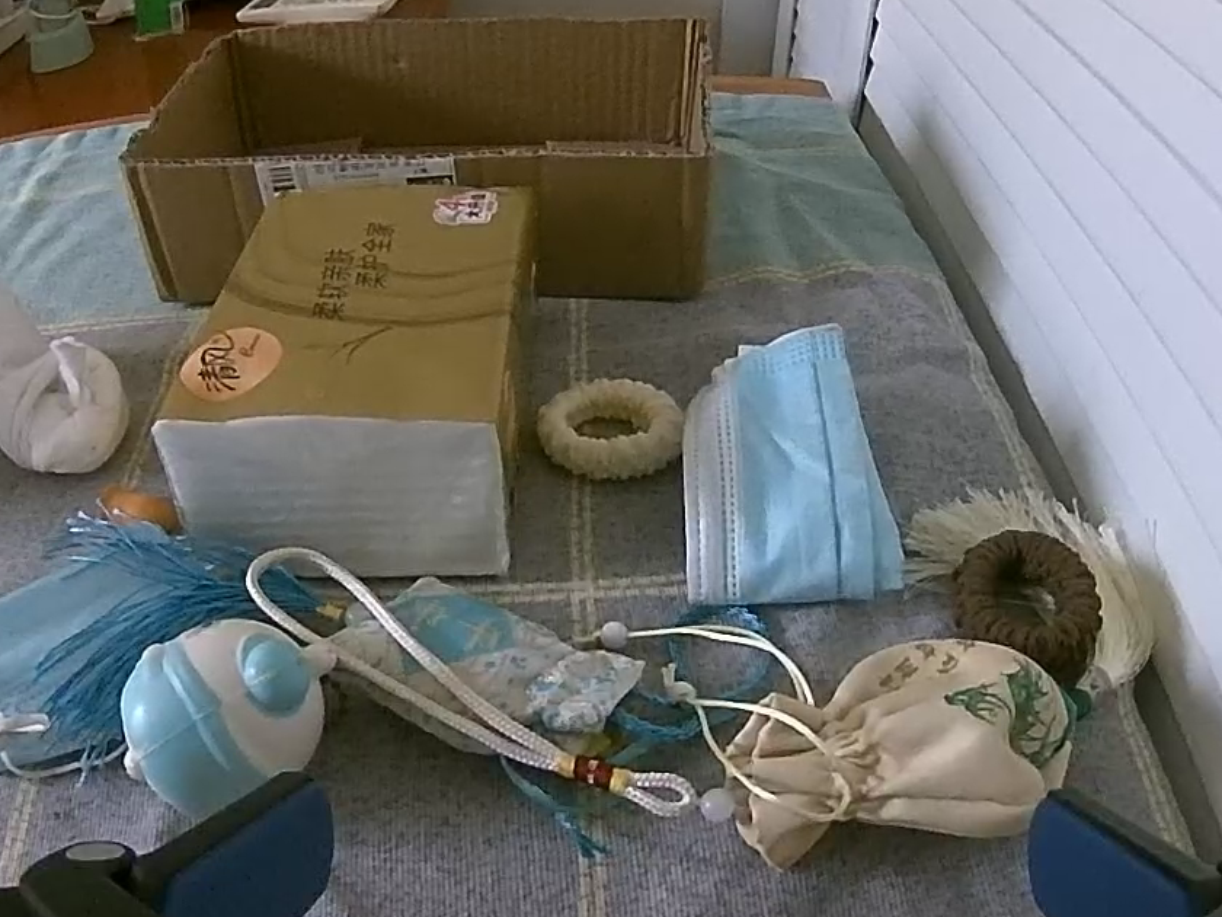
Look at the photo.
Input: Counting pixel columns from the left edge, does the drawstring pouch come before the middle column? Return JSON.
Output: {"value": "no"}
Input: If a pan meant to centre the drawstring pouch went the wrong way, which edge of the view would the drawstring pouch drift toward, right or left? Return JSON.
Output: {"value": "right"}
